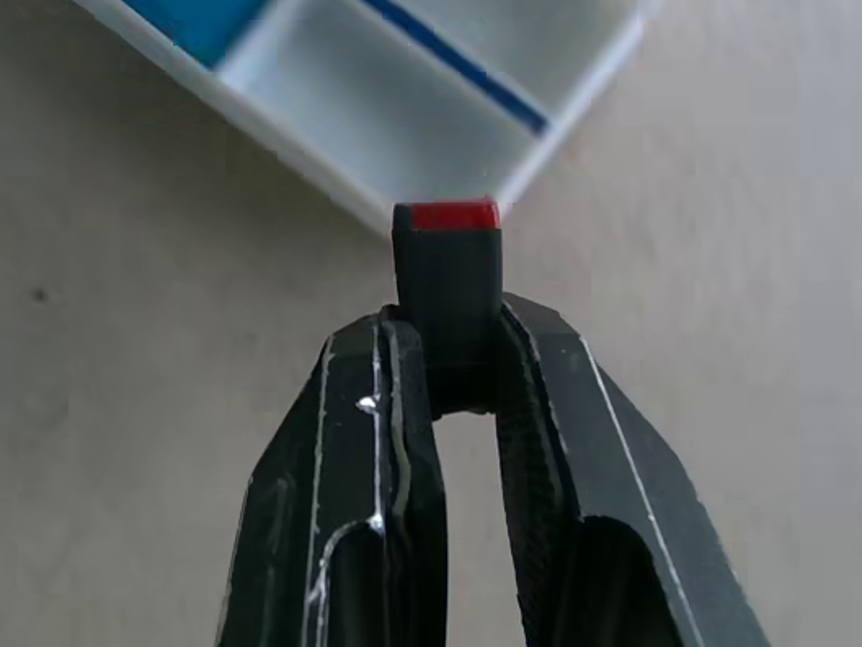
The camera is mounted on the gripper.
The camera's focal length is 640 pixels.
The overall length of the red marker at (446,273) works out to 3 cm.
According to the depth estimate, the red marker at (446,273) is 9 cm from the camera.
